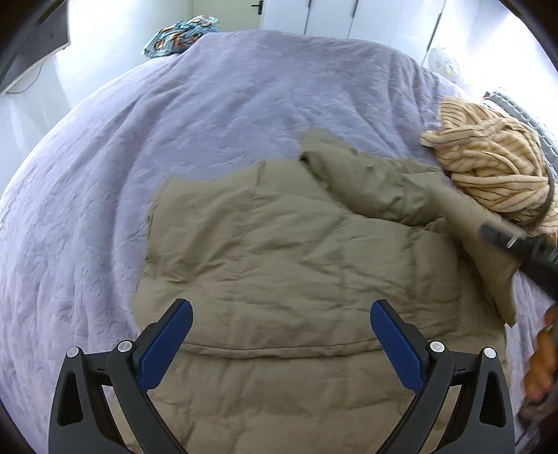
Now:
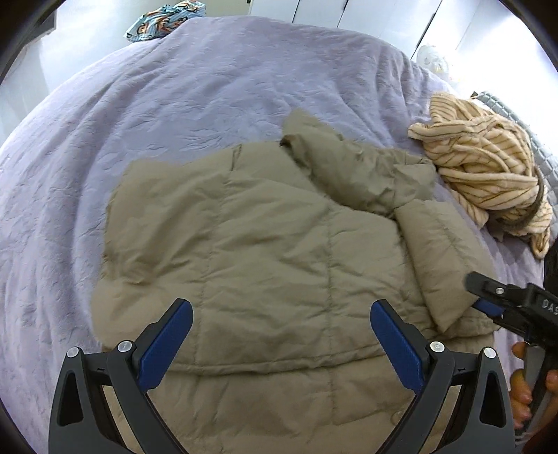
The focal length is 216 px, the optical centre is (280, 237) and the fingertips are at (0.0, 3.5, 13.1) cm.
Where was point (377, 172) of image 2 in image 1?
[388, 183]
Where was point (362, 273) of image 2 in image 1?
[372, 273]
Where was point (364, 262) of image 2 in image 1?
[373, 264]
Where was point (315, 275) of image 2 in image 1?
[329, 275]
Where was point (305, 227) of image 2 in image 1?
[320, 235]
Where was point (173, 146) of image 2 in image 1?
[202, 162]
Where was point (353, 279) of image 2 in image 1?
[363, 279]
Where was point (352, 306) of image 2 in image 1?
[362, 302]
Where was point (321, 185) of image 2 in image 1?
[336, 196]
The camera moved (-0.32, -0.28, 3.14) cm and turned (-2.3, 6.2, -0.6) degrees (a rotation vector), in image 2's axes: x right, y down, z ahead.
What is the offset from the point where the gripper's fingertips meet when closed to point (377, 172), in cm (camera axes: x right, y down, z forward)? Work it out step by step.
Match in image 1: (388, 183)
Lens distortion: too large to triangulate
Depth by eye ~ 23.7 cm
Right of the camera ~ 12.0 cm
Down from the camera ~ -7.9 cm
Offset = (right, down, depth) - fingertips = (12.0, -7.9, 23.7) - (0.0, 3.5, 13.1) = (12.0, -11.4, 10.6) cm
Between the fingers? no
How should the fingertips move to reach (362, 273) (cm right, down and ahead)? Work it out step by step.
Match in image 1: (372, 273)
Lens distortion: too large to triangulate
Depth by eye ~ 18.0 cm
Right of the camera ~ 7.3 cm
Down from the camera ~ 3.1 cm
Offset = (right, down, depth) - fingertips = (7.3, 3.1, 18.0) - (0.0, 3.5, 13.1) = (7.3, -0.4, 4.9) cm
Between the fingers? no
